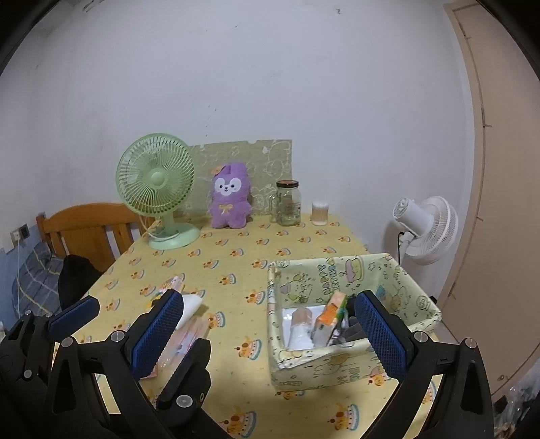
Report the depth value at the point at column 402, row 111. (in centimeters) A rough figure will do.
62 cm
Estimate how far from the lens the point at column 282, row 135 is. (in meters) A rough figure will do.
0.67 m
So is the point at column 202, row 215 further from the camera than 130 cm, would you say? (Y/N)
N
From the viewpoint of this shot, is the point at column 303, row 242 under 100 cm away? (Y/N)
Y
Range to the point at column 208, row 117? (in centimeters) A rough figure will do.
63 cm
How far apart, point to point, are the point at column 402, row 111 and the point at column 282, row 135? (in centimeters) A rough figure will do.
53 cm
